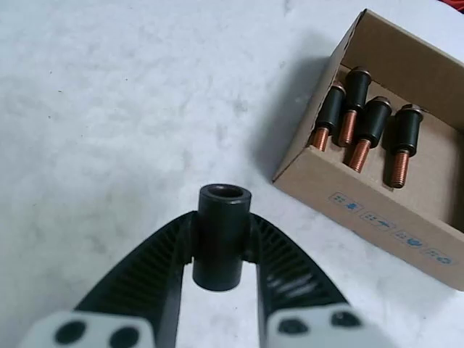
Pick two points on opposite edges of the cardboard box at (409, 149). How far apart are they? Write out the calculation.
Physical span ≈ 14.6 cm
Edge pixels: (361, 237), (459, 61)
Span in the image = √((459 - 361)² + (237 - 61)²) = 201 px
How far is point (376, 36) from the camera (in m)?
0.24
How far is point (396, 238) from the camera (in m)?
0.20
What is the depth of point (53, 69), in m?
0.24
